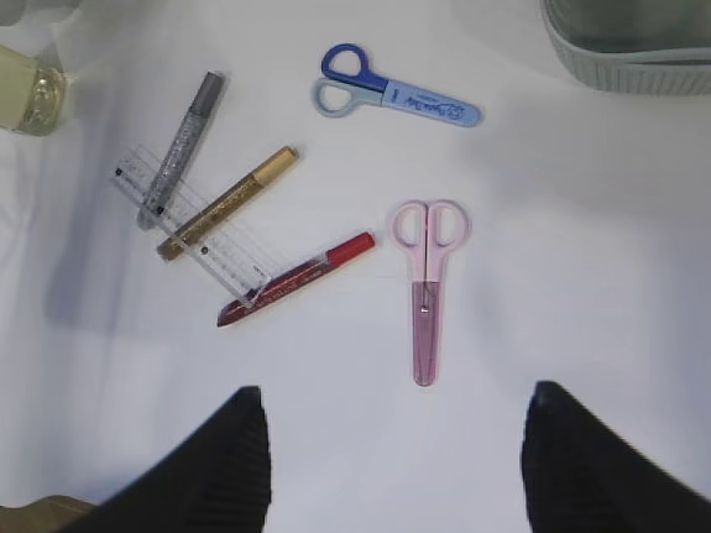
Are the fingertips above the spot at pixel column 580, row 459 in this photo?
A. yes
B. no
A. yes
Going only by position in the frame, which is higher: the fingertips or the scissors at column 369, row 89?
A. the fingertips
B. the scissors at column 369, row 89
B. the scissors at column 369, row 89
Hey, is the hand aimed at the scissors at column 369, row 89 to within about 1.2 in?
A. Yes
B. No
A. Yes
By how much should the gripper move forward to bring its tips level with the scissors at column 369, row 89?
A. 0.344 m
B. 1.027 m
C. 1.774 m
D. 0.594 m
A. 0.344 m
